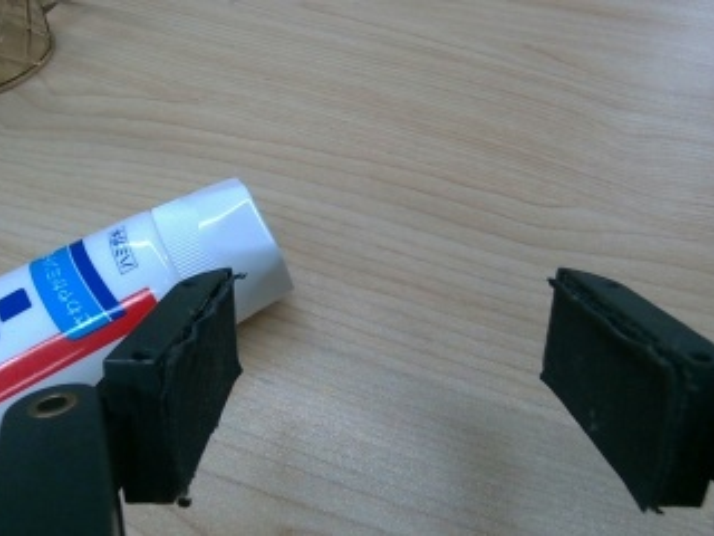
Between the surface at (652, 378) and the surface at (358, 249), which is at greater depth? The surface at (358, 249)
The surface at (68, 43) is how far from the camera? 23.3 cm
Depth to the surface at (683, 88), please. 21.0 cm
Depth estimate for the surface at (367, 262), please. 16.0 cm
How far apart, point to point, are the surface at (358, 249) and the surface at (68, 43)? 18.9 cm
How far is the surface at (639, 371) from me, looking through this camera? 7.1 cm
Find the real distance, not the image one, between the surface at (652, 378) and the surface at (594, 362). 1.4 cm
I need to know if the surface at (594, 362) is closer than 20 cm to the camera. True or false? True
